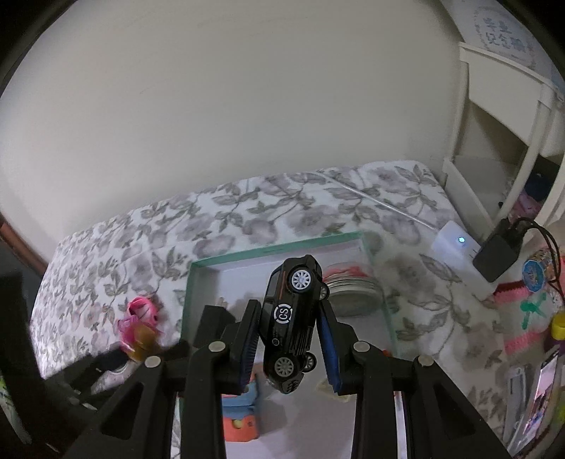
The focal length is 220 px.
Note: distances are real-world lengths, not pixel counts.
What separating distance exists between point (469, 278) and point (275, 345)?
0.869ft

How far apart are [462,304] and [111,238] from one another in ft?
2.303

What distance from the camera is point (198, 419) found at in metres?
0.043

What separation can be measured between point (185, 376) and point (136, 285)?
33.8 centimetres

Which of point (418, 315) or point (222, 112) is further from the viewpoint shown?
point (222, 112)

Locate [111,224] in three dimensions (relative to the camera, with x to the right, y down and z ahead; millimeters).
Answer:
(-480, -66, 452)

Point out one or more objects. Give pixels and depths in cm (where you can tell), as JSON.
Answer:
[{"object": "round tin", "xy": [353, 289], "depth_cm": 17.8}, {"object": "black toy car", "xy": [292, 317], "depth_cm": 9.7}, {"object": "white adapter", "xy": [455, 247], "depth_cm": 21.7}, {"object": "black charger", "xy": [498, 253]}, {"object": "white shelf", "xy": [500, 133]}, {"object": "plain wall", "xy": [229, 105], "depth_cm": 30.6}]

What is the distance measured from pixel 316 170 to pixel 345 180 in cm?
6.2

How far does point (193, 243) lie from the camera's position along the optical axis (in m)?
0.335

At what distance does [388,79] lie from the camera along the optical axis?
0.256 metres

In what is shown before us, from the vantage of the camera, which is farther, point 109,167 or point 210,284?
point 109,167

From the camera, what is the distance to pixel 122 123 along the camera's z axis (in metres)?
0.297

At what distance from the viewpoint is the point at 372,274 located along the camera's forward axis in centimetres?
18.9

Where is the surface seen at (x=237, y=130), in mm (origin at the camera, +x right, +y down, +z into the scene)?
(-87, -214, 343)

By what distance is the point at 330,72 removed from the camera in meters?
0.260

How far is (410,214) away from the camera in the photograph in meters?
0.293

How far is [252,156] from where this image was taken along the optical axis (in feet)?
1.267

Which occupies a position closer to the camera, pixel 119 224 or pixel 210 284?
pixel 210 284
